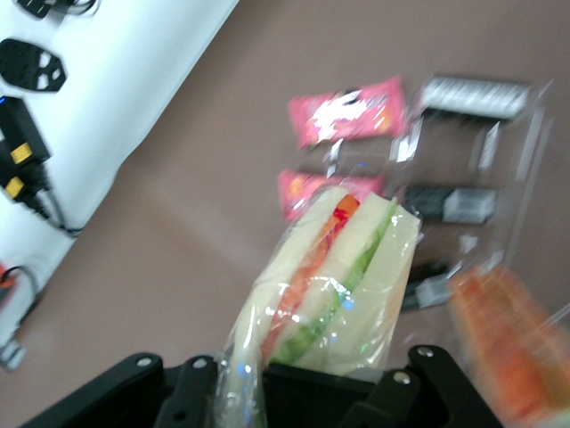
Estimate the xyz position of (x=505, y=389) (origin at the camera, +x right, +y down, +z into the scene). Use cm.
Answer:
(13.2, 10.6, 20.7)

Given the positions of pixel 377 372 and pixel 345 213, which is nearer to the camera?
pixel 377 372

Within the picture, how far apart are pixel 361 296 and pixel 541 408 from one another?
14.7 centimetres

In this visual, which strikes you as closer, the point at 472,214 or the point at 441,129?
the point at 472,214

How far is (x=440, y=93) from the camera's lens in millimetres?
278

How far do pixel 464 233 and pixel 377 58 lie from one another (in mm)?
239

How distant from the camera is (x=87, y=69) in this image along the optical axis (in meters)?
0.502

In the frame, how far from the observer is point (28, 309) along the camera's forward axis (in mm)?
620

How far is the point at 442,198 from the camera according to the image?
291mm

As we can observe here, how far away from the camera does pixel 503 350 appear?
0.221m

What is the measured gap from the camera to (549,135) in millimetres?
385

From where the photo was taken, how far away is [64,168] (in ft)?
1.793

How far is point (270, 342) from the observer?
0.123 m

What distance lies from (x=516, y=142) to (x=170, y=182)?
0.455 m

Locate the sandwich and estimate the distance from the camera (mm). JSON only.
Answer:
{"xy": [334, 285], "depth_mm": 138}

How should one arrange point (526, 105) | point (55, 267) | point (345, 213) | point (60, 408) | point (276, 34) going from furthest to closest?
1. point (55, 267)
2. point (276, 34)
3. point (526, 105)
4. point (345, 213)
5. point (60, 408)

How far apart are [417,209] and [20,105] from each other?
61.0 cm

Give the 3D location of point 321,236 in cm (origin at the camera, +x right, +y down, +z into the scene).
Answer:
(1.5, 1.0, 15.3)
